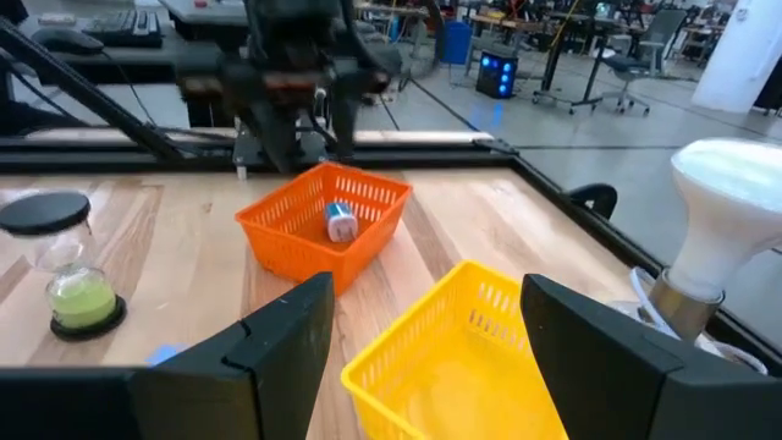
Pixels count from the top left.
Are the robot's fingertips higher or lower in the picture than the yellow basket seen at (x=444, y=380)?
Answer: higher
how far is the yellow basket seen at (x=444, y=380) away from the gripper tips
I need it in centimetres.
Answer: 20.0 cm
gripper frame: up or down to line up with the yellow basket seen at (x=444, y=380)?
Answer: down
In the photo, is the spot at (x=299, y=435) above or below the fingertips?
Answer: below
